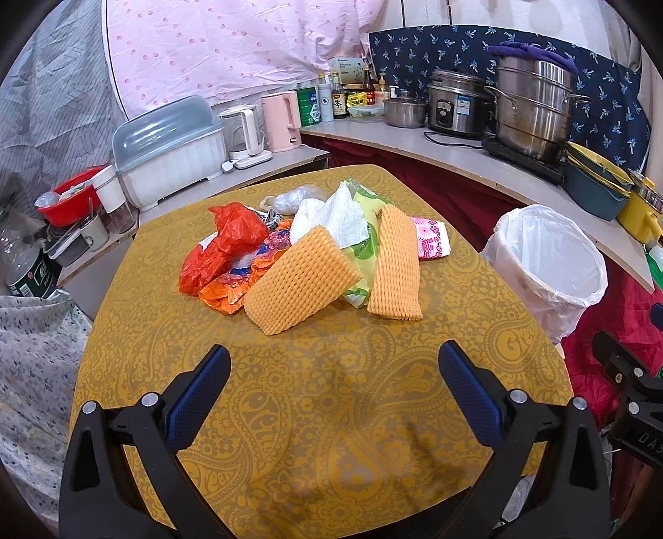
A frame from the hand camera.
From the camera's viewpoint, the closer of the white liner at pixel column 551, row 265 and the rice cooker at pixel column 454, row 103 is the white liner.
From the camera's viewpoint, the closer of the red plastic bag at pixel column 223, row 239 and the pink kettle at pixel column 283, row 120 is the red plastic bag.
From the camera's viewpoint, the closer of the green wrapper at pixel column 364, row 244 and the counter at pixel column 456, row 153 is the green wrapper.
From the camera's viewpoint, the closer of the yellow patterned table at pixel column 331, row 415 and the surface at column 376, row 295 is the yellow patterned table at pixel column 331, row 415.
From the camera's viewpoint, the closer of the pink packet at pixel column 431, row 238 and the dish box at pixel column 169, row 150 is the pink packet.
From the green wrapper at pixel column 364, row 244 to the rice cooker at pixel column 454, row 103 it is 80.0cm.
